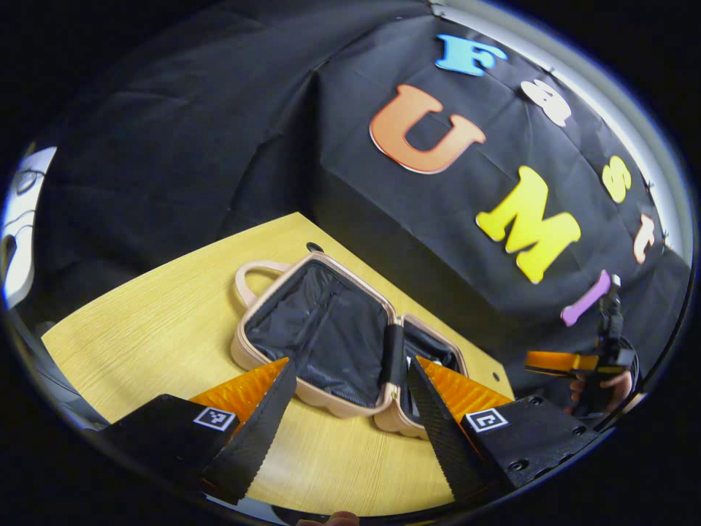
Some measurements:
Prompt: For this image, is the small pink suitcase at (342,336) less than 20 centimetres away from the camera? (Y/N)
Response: N

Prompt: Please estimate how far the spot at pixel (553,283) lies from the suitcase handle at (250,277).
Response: 86.9 centimetres

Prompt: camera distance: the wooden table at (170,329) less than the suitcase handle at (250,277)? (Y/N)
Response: Y

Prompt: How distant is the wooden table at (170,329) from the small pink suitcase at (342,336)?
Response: 21.1 centimetres

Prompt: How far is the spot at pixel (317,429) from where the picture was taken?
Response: 19.0 centimetres

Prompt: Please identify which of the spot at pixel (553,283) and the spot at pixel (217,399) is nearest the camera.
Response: the spot at pixel (217,399)

